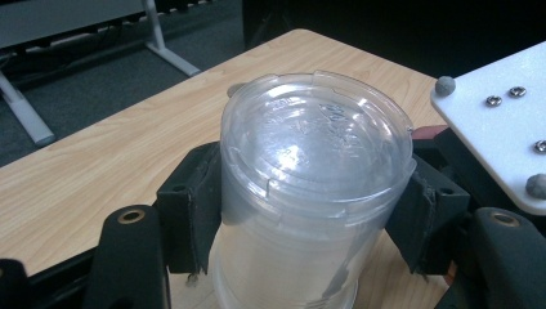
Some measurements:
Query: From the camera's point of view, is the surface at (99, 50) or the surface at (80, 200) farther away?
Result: The farther one is the surface at (99, 50).
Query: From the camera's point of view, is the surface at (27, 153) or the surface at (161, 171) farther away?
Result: The farther one is the surface at (27, 153).
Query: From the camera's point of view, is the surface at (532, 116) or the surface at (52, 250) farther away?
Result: The farther one is the surface at (52, 250).
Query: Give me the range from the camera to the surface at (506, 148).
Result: It's 8.0 cm away.
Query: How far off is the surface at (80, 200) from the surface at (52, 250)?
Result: My estimate is 5.1 cm.
